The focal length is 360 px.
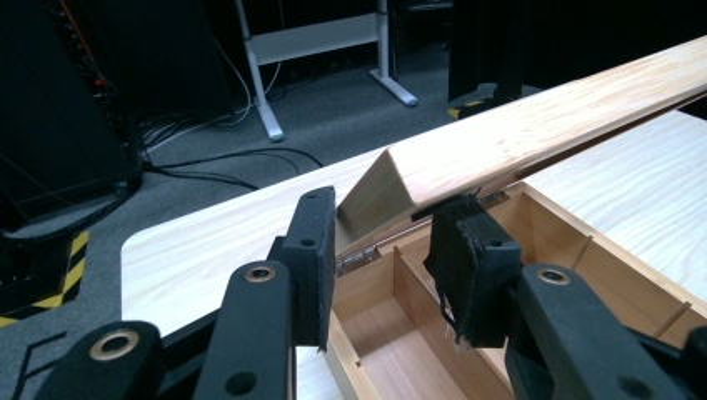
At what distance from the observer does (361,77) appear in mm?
2346

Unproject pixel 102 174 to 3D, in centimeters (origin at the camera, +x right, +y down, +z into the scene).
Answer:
(-102.3, -10.7, 146.3)

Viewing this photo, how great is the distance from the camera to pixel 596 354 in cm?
5.1

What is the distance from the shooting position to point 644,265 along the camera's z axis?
26.1cm

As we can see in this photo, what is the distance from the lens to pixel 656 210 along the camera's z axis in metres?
0.40

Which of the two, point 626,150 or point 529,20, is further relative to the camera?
point 529,20

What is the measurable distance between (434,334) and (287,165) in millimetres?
1436

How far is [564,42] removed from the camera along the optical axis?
4.484 feet

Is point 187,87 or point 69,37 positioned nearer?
point 69,37

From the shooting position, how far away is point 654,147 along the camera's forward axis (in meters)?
0.49

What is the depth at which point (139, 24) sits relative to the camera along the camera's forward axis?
1690 mm

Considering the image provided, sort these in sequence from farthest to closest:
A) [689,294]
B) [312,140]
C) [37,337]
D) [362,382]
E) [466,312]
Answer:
[312,140] > [37,337] > [689,294] > [362,382] > [466,312]

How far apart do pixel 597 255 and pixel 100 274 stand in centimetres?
142.4

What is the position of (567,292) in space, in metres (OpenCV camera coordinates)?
(0.039, 0.017, 0.065)

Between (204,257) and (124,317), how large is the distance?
0.300 ft

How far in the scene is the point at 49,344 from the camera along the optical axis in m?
1.03

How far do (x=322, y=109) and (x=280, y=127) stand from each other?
0.901 feet
